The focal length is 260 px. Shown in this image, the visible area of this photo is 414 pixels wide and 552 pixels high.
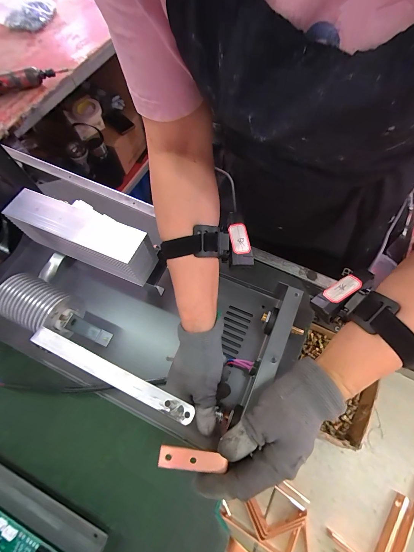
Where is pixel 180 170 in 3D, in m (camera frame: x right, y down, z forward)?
(-0.028, -0.113, 0.284)

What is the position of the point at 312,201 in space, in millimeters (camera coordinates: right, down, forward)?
(149, -105, 373)

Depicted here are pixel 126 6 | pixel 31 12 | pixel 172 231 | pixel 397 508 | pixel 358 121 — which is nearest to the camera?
pixel 358 121

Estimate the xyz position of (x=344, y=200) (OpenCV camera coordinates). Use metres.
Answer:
(0.186, -0.102, 0.356)

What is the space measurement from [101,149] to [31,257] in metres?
0.817

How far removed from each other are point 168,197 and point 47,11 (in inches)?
47.98

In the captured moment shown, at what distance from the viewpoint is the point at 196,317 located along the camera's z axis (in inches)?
11.47

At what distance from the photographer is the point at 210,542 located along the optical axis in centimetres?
30.1

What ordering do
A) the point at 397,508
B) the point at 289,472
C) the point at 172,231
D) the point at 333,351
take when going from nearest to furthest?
the point at 289,472, the point at 333,351, the point at 172,231, the point at 397,508

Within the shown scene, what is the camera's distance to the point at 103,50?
2.908ft

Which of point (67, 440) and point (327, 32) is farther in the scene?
point (67, 440)

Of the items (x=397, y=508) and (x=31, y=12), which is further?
(x=31, y=12)

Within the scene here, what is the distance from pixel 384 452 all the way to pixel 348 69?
0.502 metres

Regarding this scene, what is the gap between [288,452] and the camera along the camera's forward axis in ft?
0.734

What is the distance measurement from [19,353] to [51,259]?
0.157m

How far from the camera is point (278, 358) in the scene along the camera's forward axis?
32.1cm

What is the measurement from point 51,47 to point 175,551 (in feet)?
4.413

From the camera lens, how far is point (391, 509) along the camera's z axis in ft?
1.228

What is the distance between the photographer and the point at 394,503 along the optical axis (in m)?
0.376

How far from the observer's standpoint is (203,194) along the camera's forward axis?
29.7cm

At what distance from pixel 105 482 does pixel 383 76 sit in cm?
46.6

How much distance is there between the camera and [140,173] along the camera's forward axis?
1.376m
